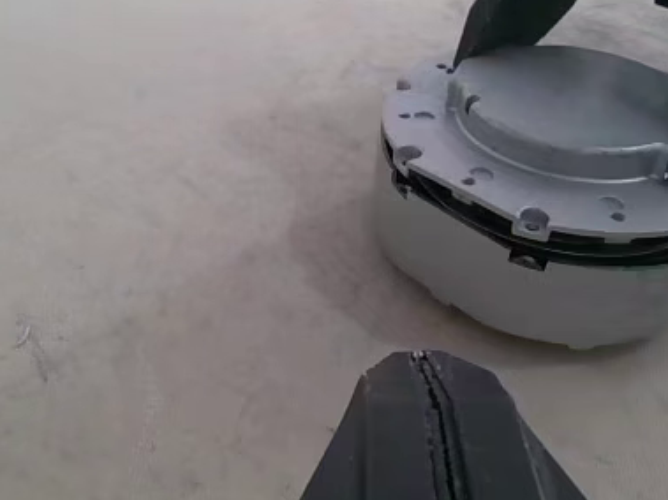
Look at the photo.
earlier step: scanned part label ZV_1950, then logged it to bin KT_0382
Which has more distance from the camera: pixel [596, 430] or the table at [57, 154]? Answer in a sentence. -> Looking at the table at [57, 154] and pixel [596, 430], the one further back is the table at [57, 154].
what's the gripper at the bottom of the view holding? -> nothing visible
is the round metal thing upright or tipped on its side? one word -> upright
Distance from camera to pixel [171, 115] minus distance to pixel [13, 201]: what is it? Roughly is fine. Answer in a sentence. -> Subtracting the depth of pixel [13, 201] from that of pixel [171, 115] gives 4 centimeters.
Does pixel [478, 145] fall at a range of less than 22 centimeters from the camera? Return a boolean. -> True
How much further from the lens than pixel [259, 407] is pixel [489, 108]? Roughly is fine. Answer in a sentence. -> Relative to the camera, pixel [489, 108] is deeper than pixel [259, 407] by 3 centimeters.
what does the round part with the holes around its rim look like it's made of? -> grey metal
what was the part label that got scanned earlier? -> ZV_1950
